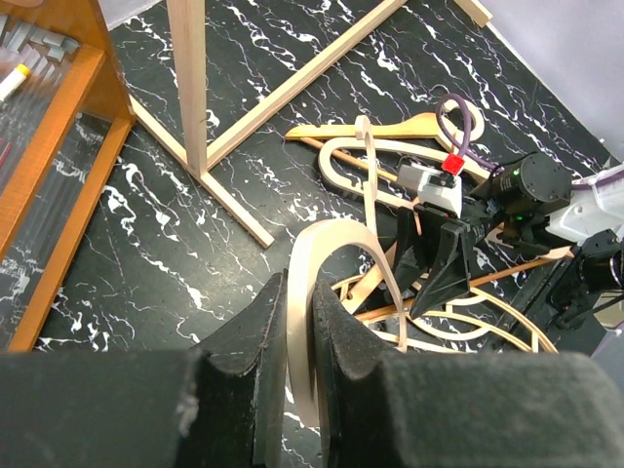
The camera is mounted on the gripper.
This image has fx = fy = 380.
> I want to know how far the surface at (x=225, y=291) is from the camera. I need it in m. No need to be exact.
Approx. 0.49 m.
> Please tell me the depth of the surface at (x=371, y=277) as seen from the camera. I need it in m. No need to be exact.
Approx. 0.51 m.
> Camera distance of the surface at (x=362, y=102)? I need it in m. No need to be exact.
Approx. 0.61 m.
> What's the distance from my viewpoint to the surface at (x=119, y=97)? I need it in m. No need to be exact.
Approx. 0.44 m.
